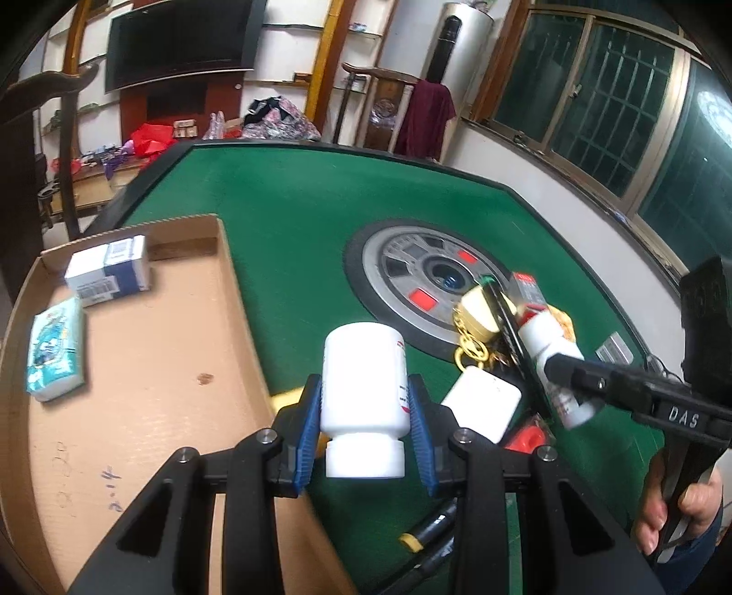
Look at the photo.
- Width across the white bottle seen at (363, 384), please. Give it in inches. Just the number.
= 1.2
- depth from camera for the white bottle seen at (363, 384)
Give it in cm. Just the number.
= 9.2
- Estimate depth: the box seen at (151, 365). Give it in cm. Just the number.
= 14.5
